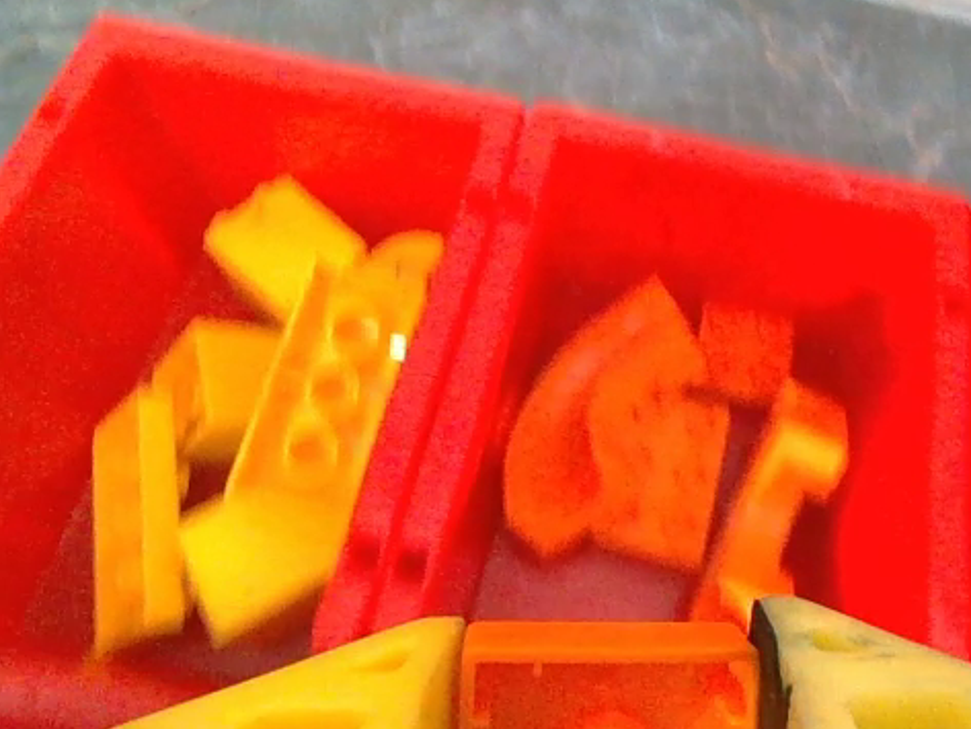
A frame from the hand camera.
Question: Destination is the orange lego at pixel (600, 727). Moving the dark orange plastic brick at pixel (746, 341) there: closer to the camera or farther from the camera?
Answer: Closer.

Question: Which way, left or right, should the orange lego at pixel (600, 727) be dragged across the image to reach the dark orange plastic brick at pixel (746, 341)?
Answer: Right.

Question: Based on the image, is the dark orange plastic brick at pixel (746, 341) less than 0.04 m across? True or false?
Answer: True.

